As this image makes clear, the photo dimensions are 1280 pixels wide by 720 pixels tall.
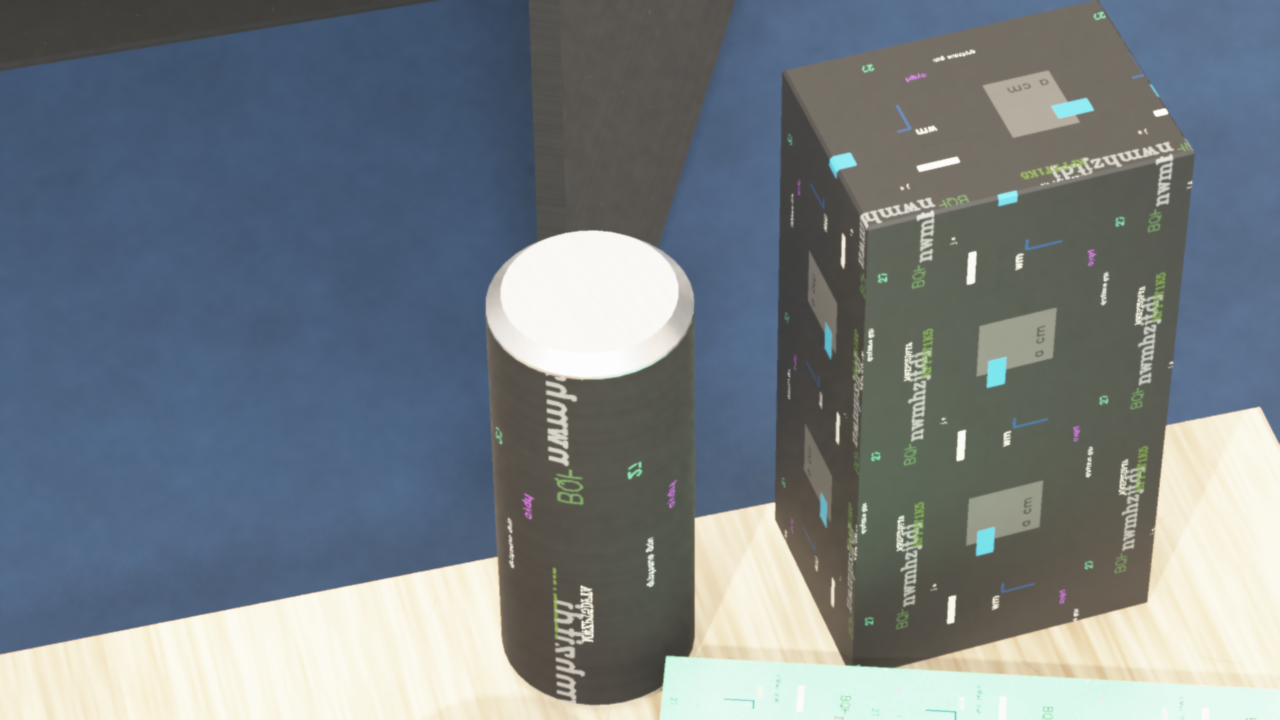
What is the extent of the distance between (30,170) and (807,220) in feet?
4.24

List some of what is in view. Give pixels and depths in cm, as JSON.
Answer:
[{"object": "can", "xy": [593, 465], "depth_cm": 111.6}]

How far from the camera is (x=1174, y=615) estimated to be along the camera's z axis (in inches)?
47.61

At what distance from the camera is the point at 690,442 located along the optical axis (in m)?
1.14

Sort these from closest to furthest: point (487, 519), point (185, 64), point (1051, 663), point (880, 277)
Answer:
point (880, 277)
point (1051, 663)
point (487, 519)
point (185, 64)

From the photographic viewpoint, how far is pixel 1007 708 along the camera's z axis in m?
1.15

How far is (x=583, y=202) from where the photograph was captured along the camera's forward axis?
2.07 meters

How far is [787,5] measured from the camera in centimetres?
245.4

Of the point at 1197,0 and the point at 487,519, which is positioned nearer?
the point at 487,519

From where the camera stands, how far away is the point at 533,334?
1099 mm

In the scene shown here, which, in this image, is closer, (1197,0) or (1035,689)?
(1035,689)

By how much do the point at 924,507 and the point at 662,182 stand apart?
1.15 metres

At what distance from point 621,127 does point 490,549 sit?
0.714ft

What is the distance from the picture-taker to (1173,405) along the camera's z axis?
2227 mm

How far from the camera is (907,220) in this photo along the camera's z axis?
1.08 metres

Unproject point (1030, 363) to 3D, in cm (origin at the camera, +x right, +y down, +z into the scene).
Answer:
(10.1, 0.1, 112.8)

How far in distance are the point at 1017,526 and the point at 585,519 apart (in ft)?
0.40

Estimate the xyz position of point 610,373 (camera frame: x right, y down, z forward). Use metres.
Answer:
(-0.007, 0.003, 1.094)
